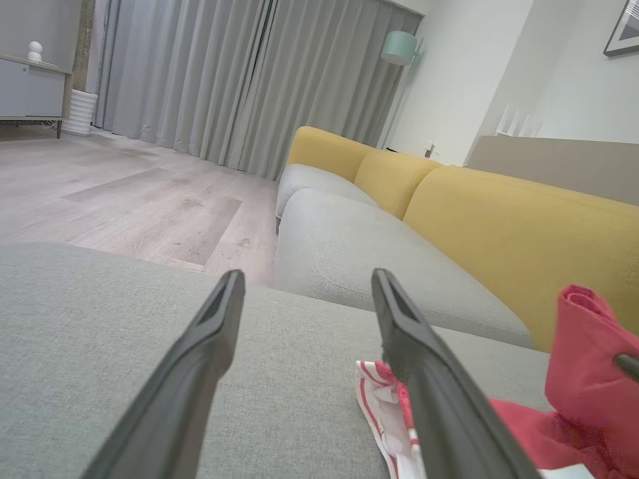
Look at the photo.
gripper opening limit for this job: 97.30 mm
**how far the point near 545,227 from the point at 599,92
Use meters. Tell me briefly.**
roughly 1.12 metres

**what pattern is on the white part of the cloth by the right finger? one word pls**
stripes

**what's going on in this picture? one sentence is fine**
two dark gripper fingers are held above a grey cushioned seat with some red and white fabric on it, and there are long grey curtains and a light wood floor in the background.

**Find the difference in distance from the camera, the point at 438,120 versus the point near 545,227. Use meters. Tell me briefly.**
1.53 metres.

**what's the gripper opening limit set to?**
the gripper opening limit is set to 97.30 mm.

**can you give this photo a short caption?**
a gripper reaches over a grey seat in a living room with a yellow and grey sofa.

